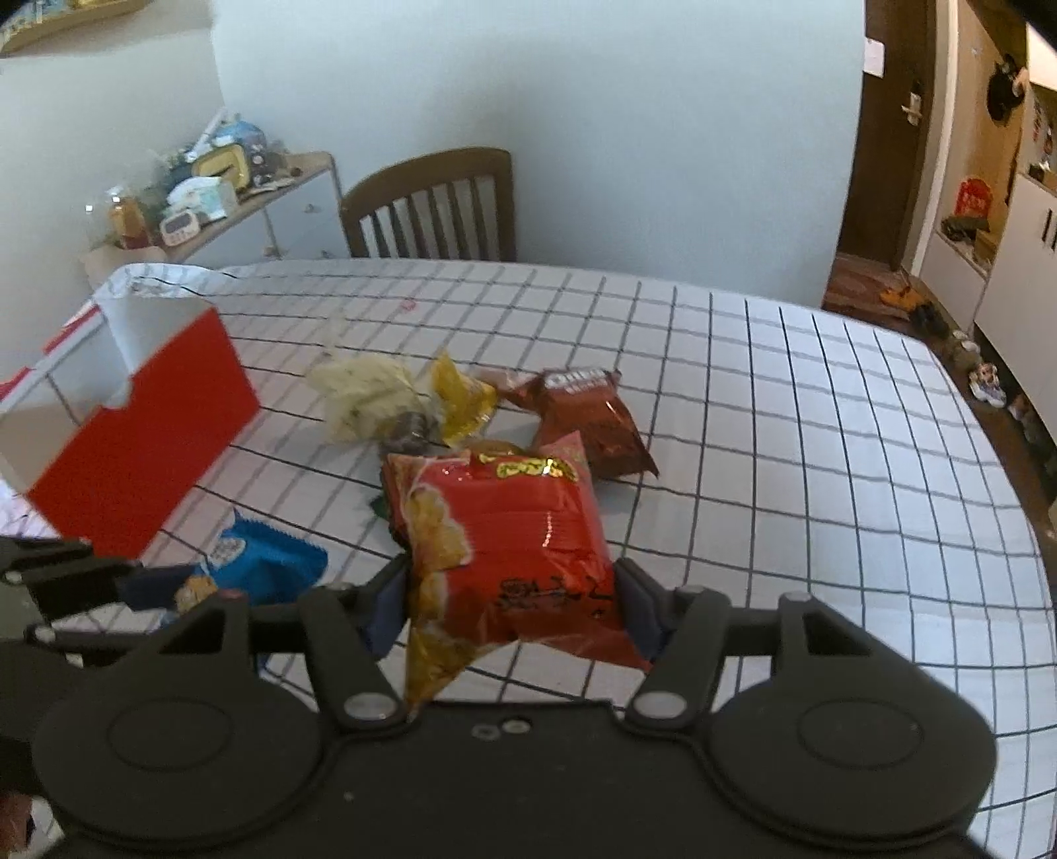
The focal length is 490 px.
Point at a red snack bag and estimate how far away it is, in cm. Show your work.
Position in the image: (504, 535)
Edges: (413, 578), (606, 548)
Apparent size = √((606 − 413)² + (578 − 548)²) = 195 px
True size ≈ 5.3 cm
Distance from the camera = focal length × true size / apparent size = 490 × 5.3 / 195 = 13.3 cm
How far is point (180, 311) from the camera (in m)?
0.349
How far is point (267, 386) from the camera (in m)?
0.411
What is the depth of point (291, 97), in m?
0.947
